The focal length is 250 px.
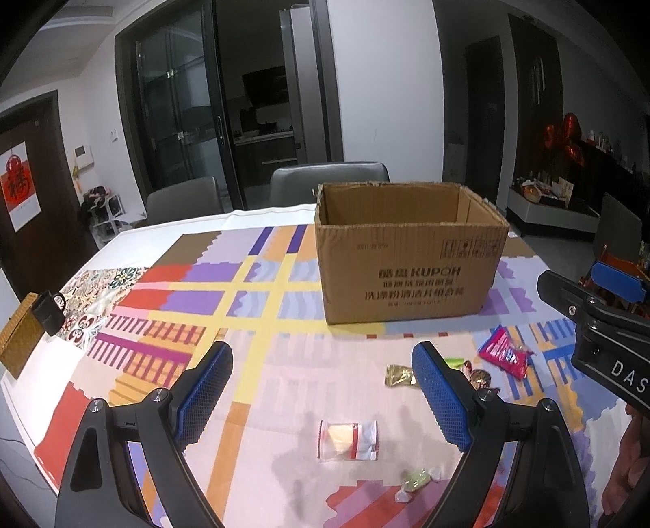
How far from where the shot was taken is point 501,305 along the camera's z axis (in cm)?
32.6

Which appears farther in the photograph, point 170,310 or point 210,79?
point 210,79

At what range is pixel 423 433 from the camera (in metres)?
0.204

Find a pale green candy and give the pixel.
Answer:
(417, 483)

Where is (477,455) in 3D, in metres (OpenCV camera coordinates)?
(0.041, 0.048, 0.044)

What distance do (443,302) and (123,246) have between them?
992 mm

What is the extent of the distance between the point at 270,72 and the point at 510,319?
3.707 metres

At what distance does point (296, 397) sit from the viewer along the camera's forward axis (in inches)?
10.18

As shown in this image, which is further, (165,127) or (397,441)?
(165,127)

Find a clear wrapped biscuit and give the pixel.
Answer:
(349,441)

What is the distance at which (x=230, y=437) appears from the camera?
21.8 centimetres

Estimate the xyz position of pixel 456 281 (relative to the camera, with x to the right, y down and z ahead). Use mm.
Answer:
(168, 6, 280)

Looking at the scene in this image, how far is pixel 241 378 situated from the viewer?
283 mm

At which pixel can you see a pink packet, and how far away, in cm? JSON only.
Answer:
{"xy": [504, 358], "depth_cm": 23.6}

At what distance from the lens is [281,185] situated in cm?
73.5

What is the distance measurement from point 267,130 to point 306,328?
364.2 centimetres

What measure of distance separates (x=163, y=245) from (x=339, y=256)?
2.025 ft

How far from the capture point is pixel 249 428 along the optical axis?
229 millimetres

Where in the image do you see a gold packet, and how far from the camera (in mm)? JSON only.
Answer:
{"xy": [398, 376], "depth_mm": 258}

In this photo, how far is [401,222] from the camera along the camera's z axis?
15.30 inches

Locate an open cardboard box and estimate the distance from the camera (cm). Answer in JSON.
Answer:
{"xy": [410, 260], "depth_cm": 26.4}

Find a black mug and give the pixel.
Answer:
[51, 313]

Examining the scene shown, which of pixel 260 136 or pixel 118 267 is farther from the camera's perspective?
pixel 260 136
